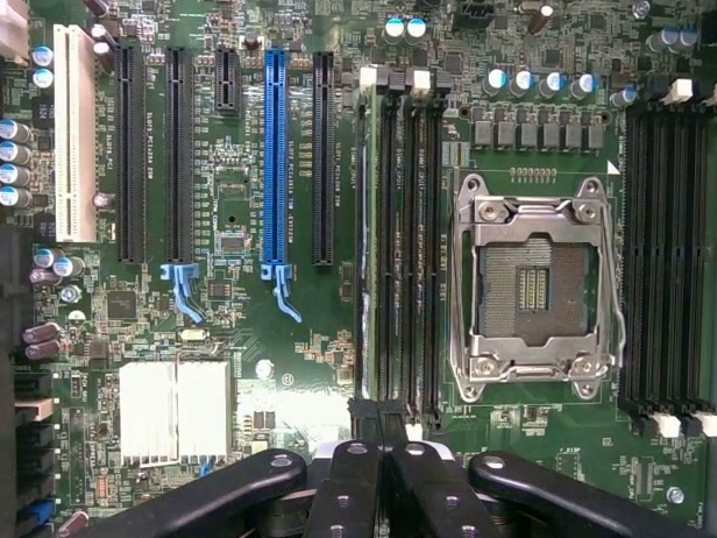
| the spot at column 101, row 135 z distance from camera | 0.194 metres |
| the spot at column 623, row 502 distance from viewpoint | 0.085 metres |
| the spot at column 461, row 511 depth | 0.080 metres |
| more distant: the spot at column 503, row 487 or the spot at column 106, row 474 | The spot at column 106, row 474 |
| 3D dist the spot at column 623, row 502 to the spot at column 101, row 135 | 0.218 metres |
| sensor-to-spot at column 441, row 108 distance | 0.195 metres |
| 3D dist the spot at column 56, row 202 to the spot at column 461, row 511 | 0.184 metres |
